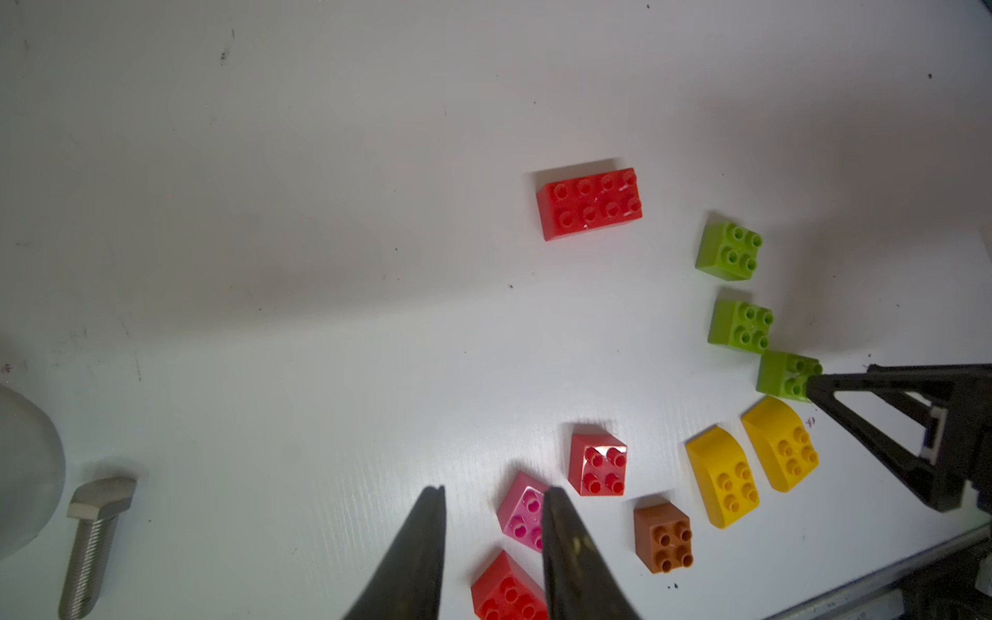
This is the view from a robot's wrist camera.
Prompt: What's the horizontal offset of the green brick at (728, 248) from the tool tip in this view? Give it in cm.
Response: Lining my fingers up with the green brick at (728, 248) takes a sideways move of 16.4cm right.

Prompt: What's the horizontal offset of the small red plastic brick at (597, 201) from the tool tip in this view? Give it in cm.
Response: Lining my fingers up with the small red plastic brick at (597, 201) takes a sideways move of 6.8cm right.

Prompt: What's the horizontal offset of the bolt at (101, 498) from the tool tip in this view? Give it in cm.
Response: Lining my fingers up with the bolt at (101, 498) takes a sideways move of 20.0cm left.

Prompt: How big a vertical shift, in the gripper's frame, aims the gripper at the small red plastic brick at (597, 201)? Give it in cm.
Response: Looking through the wrist camera, the vertical separation between the gripper's forward line and the small red plastic brick at (597, 201) is 4.5cm up.

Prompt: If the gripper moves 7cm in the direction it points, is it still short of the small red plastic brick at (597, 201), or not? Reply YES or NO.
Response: YES

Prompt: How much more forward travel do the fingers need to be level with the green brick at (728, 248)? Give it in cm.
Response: Projected onto the approach axis, the distance from the fingertips to the green brick at (728, 248) comes to 17.2cm.

